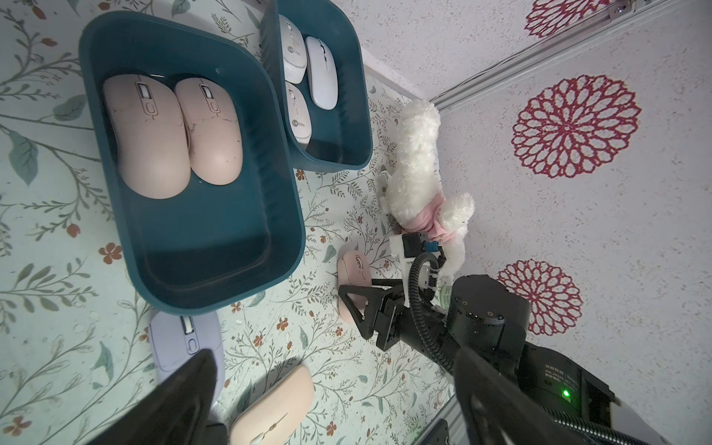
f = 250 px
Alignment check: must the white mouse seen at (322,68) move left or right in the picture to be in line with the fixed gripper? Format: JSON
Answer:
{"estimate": "right"}
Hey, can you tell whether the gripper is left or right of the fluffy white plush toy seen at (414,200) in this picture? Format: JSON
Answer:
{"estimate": "left"}
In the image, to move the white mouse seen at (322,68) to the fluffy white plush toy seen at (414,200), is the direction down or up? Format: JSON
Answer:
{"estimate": "down"}
